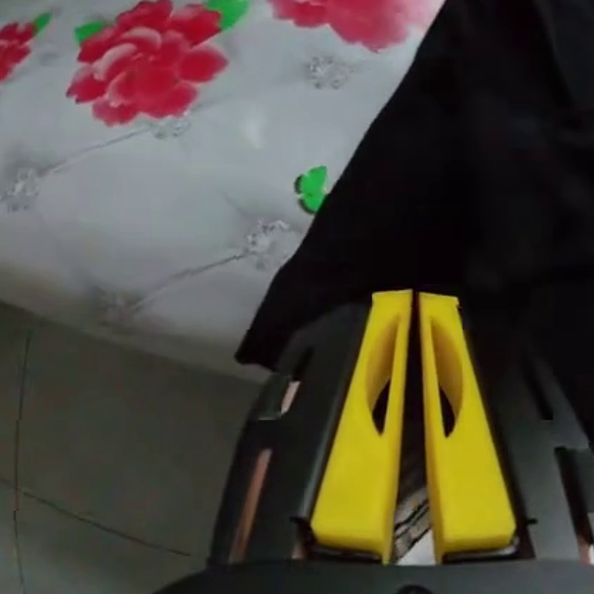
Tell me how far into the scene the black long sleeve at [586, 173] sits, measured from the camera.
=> 296 millimetres
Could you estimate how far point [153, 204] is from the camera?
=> 303 millimetres
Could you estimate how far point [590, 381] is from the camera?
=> 277 millimetres
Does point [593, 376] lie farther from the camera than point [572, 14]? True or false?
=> False
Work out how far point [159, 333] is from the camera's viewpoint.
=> 301 millimetres
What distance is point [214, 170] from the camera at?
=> 306 millimetres
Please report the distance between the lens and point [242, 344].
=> 286 millimetres
